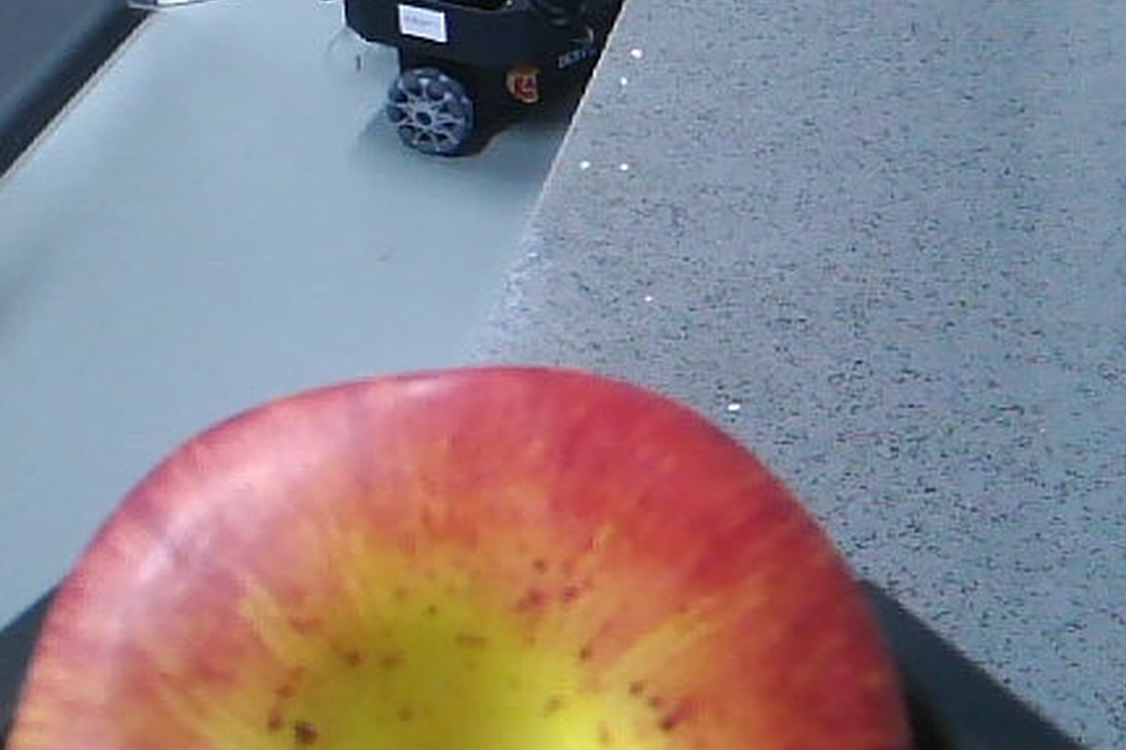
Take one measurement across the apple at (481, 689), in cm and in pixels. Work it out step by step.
Real size ≈ 5.9 cm
Edge pixels: (24, 689), (900, 689)
Size in pixels = 900 − 24 = 876 px
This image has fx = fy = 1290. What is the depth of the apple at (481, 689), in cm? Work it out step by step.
Depth = focal length × real size ÷ size in pixels = 1290 × 5.9 ÷ 876 = 8.7 cm
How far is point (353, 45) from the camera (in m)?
2.44
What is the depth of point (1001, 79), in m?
0.78
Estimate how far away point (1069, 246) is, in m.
0.66
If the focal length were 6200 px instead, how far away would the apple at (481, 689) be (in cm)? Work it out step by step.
Depth = focal length × real size ÷ size in pixels = 6200 × 5.9 ÷ 876 = 41.8 cm
